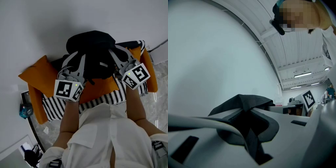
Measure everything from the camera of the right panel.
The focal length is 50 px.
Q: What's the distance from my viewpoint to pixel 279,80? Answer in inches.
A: 135.8
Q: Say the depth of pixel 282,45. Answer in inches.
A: 52.2
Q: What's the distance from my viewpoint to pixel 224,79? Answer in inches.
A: 11.7
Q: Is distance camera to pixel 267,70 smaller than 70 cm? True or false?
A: false
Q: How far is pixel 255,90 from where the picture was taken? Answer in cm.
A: 59.2
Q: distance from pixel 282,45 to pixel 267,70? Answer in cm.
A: 117.9
